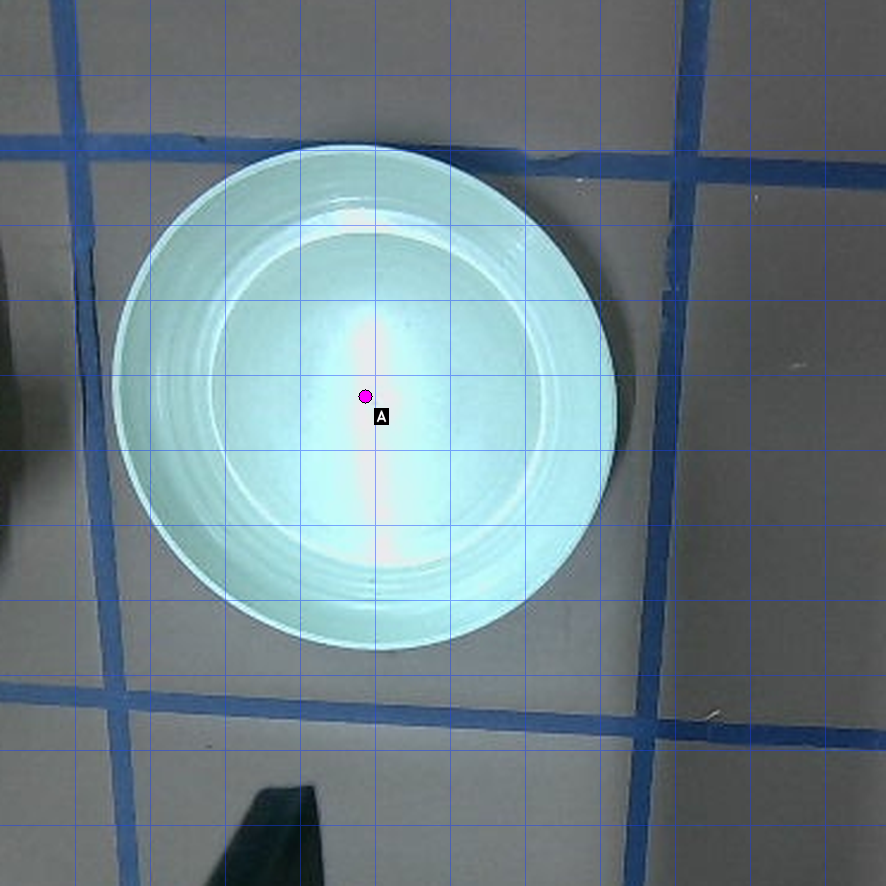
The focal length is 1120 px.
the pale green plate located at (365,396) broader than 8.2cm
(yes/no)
yes
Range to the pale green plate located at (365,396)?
45.1cm
